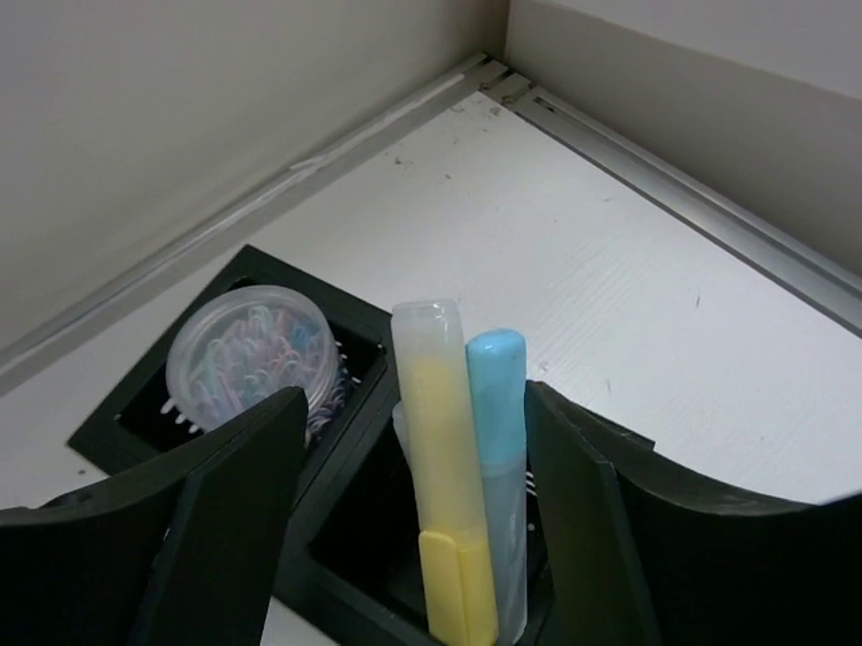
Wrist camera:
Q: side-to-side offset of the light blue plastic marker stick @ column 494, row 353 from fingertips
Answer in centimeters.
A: right 2.4 cm
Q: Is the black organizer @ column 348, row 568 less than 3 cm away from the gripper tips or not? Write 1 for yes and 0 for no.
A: 0
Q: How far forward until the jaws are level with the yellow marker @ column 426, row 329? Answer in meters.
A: approx. 0.017 m
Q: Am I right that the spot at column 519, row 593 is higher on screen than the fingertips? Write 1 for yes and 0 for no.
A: 0
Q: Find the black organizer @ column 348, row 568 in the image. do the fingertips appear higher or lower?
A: higher
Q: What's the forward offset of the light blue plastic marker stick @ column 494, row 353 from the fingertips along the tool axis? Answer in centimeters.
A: approx. 1.7 cm
